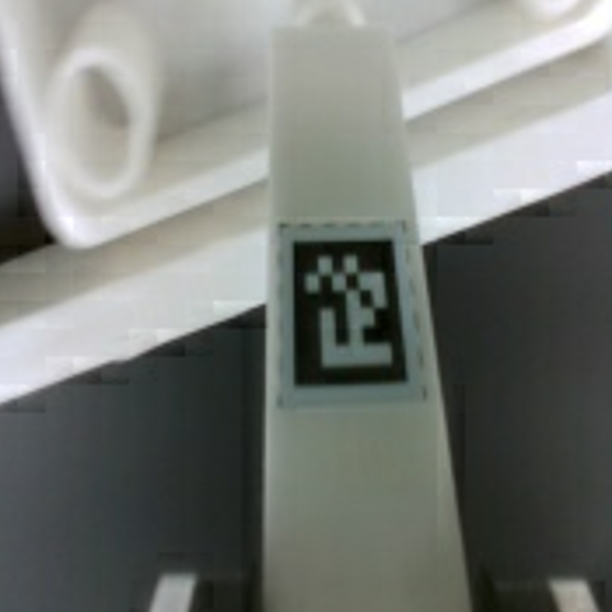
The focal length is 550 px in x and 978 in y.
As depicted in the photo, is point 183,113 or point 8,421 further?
point 8,421

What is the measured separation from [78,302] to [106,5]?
6.6 centimetres

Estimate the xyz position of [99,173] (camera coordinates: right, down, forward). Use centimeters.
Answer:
(-7.5, -2.7, 20.6)

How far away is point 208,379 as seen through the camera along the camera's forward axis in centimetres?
27.7

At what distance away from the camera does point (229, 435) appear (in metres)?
0.292

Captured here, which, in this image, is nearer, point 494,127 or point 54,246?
point 494,127

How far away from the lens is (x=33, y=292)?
0.234 meters

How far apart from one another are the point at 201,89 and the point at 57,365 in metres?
0.087

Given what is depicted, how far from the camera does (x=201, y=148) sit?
22.2 centimetres

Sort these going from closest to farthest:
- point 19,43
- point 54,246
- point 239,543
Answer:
point 19,43, point 54,246, point 239,543

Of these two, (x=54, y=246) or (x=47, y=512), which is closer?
(x=54, y=246)

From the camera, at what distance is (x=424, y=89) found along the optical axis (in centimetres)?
20.5

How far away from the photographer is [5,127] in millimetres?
229

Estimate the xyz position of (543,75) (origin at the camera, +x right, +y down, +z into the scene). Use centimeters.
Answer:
(9.5, -5.2, 21.8)

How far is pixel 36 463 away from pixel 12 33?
0.138 m

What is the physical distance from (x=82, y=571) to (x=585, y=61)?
289 millimetres

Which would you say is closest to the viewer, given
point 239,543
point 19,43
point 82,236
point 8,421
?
point 19,43

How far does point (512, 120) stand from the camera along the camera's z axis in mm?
212

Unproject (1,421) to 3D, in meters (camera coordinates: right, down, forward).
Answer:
(-0.148, 0.032, 0.277)

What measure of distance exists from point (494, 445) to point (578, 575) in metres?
0.096

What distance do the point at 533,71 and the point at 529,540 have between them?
0.179 meters

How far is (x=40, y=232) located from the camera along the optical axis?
24.5 cm

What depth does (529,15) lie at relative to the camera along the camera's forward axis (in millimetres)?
209
